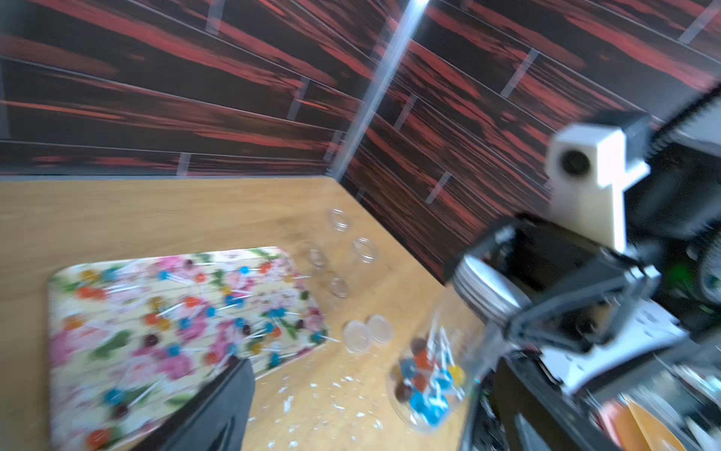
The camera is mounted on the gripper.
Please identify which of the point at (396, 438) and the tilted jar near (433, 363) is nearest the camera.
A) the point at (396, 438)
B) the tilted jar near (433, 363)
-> B
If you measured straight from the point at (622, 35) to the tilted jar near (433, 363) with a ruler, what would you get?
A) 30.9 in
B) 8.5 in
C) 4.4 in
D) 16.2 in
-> A
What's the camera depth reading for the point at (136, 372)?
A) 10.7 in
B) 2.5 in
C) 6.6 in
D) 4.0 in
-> A
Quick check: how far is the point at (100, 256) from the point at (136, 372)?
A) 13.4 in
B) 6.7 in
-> B
